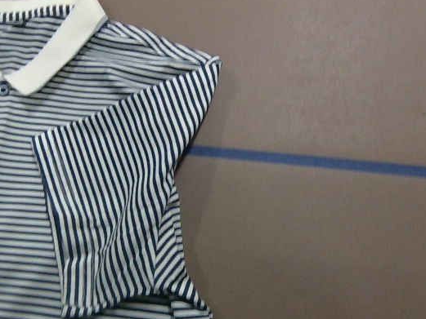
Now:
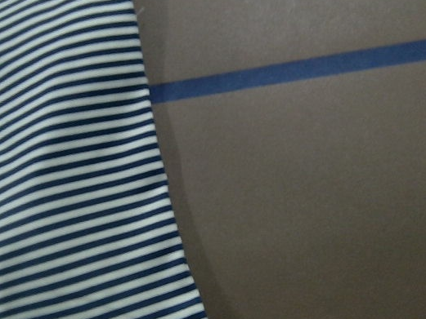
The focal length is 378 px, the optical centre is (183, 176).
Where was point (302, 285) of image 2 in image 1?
[289, 279]
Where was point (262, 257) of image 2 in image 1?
[269, 259]
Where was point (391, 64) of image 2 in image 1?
[362, 171]
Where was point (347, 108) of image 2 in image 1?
[333, 188]
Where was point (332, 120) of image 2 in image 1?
[324, 193]
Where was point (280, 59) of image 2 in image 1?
[302, 153]
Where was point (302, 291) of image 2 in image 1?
[288, 283]
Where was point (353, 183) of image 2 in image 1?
[328, 230]
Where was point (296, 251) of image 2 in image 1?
[289, 260]
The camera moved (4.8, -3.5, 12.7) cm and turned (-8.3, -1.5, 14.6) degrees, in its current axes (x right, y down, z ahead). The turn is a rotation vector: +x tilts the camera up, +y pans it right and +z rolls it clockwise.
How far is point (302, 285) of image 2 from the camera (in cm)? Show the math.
Match in image 1: (289, 279)
Lens distortion: small
With the camera's turn undone = (289, 279) rotated by (8.3, 1.5, -14.6) degrees = (313, 193)
Parallax in y = 193 - 285 = -92 px
Pixels from centre = 193 - 176 = 17 px
Depth = (focal length * move down - pixels from centre * move ahead) / parallax = (378 * (-3.5) - 17 * 12.7) / (-92) = (-1323 - 215.9) / (-92) = -1538.9 / (-92) = 16.7 cm
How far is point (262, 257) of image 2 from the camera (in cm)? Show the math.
Match in image 1: (269, 259)
Lens distortion: small
With the camera's turn undone = (269, 259) rotated by (8.3, 1.5, -14.6) degrees = (289, 179)
Parallax in y = 179 - 257 = -78 px
Pixels from centre = 179 - 176 = 3 px
Depth = (focal length * move down - pixels from centre * move ahead) / parallax = (378 * (-3.5) - 3 * 12.7) / (-78) = (-1323 - 38.1) / (-78) = -1361.1 / (-78) = 17.4 cm
